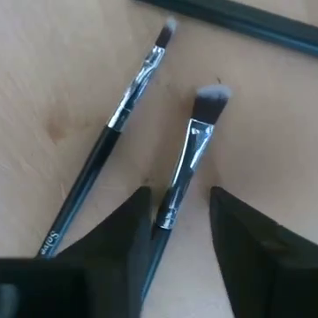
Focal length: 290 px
shift to point the jaws at the grey-tufted brush located at x=192, y=146 (inches; use signs: + is right and down) = (0, -1)
measured depth of the grey-tufted brush located at x=192, y=146 (inches) = 4
camera depth of the thinner brush located at x=124, y=106 (inches) = 4
Image up/down needed from the tool axis for the thinner brush located at x=124, y=106 = up
